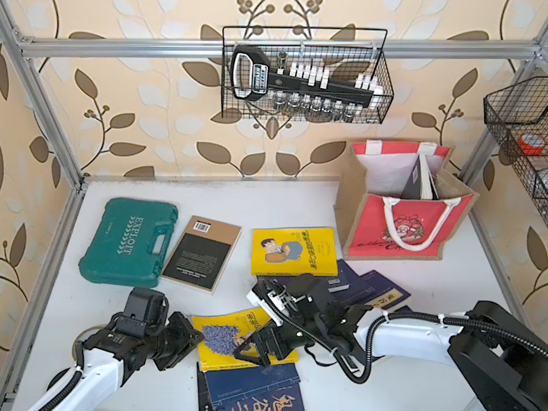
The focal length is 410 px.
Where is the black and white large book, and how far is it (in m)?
(423, 185), 0.922 m
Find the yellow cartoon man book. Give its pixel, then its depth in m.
(275, 251), 1.024 m
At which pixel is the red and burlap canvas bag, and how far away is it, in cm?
(401, 200), 86.7 cm
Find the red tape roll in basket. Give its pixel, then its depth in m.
(531, 144), 0.814 m
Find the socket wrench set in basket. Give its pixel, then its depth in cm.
(297, 91), 88.0 cm
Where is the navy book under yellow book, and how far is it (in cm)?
(346, 284), 95.1 cm
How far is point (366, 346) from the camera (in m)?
0.63
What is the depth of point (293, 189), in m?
1.21
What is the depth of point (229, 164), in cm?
122.1
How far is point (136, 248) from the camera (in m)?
1.01
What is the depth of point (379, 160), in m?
0.99
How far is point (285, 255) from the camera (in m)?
1.02
